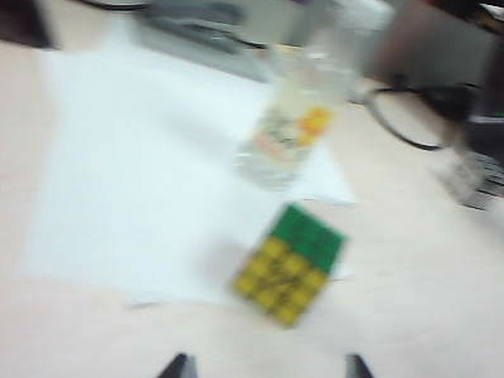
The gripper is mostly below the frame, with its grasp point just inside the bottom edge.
Input: How much more forward travel do the fingers need to be level with the bottle seen at (318, 82)?
Output: Looks like 16.0 in.
